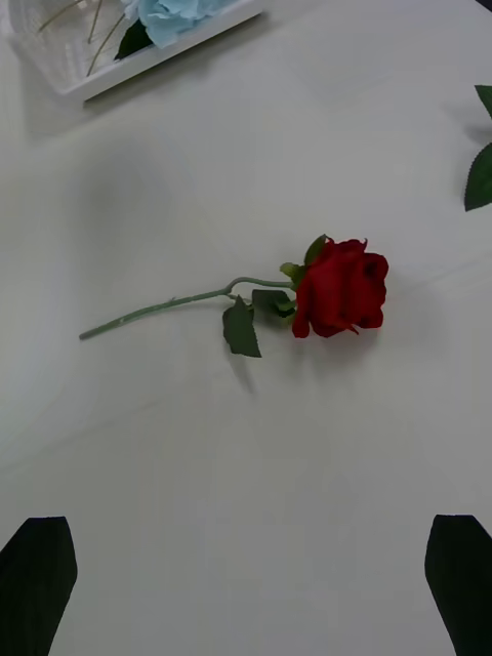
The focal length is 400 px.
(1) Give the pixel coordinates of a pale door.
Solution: I can't answer that: there isn't a pale door in the photo.
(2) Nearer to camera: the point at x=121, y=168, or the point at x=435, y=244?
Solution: The point at x=435, y=244
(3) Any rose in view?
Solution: Yes
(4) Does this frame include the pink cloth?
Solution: No
